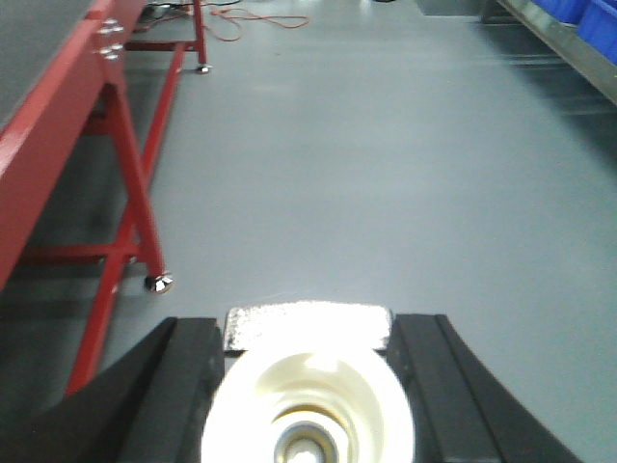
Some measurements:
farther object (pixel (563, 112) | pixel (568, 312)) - Pixel (563, 112)
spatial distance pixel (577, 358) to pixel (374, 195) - 0.8 m
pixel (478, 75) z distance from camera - 2.6 m
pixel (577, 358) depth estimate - 1.3 m
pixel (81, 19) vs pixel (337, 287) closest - Pixel (81, 19)
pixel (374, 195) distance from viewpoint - 1.8 m
